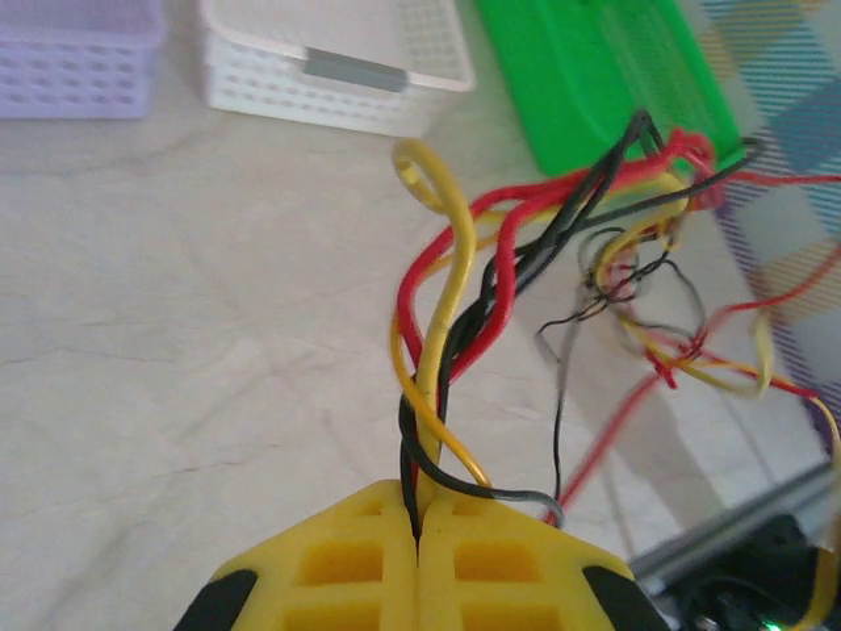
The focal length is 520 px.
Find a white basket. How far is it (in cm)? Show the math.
Pixel: (377, 66)
Edge pixels: (205, 67), (471, 67)
Size in the image = 471 - 205 = 266 px
Physical size ~ 20.5 cm
Depth = focal length * physical size / size in the image = 520 * 20.5 / 266 = 40.1 cm
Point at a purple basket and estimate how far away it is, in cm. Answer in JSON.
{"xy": [76, 58], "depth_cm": 29.5}
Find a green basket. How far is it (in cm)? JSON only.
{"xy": [585, 62], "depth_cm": 66.9}
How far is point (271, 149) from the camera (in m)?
0.408
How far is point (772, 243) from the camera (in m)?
0.709
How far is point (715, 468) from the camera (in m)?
0.508
